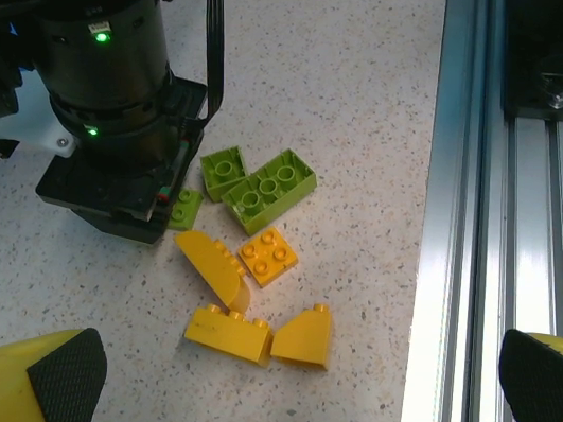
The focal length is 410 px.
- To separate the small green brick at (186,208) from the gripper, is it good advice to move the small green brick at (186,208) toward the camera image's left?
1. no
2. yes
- 2
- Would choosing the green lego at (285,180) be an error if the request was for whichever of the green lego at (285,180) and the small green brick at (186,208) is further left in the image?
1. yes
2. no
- 1
